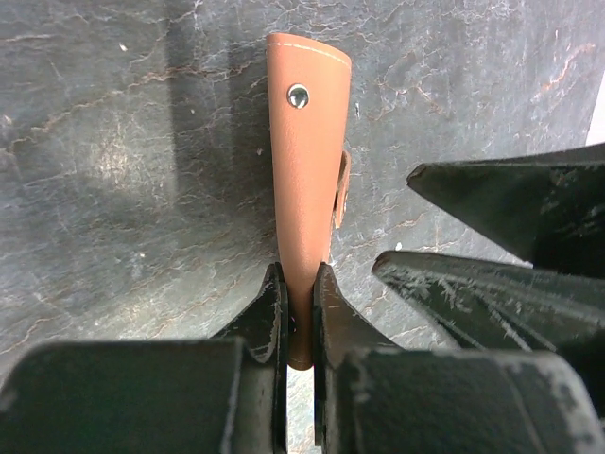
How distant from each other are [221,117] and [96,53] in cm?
4.6

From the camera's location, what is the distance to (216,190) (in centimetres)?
15.1

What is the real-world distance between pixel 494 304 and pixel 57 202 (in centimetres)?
14.3

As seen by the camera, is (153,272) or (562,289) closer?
(562,289)

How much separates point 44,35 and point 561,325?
172mm

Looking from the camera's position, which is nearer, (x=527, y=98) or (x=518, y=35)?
(x=518, y=35)

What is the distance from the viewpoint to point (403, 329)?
0.29m

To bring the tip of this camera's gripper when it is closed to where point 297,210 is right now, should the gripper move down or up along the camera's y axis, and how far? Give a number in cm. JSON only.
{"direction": "up", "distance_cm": 2.5}

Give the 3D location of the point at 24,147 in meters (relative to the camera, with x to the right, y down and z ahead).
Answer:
(-0.082, -0.023, 0.106)

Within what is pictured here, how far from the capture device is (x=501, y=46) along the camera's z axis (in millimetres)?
287

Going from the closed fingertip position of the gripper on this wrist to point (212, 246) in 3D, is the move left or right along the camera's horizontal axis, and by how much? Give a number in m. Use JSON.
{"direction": "left", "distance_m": 0.039}

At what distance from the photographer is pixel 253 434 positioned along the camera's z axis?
0.144ft

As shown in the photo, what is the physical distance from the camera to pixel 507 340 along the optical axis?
127 millimetres

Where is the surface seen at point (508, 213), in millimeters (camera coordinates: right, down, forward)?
(92, -7, 170)

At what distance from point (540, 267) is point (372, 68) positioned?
133 mm

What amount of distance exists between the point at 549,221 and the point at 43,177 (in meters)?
0.20

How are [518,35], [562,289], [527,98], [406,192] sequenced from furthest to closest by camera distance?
[527,98] → [518,35] → [406,192] → [562,289]

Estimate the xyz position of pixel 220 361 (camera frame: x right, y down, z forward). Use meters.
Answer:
(-0.008, 0.012, 0.032)

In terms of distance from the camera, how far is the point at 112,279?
0.13 metres

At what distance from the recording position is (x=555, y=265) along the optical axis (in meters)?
0.18

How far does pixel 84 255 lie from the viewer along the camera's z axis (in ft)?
0.41

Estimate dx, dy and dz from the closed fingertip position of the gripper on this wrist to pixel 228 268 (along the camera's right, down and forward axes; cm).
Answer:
(-3.4, -0.2, 1.6)

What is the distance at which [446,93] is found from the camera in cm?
25.0

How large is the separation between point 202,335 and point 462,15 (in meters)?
0.25

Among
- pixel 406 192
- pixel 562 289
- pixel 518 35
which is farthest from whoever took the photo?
pixel 518 35

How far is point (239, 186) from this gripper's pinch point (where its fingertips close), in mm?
47
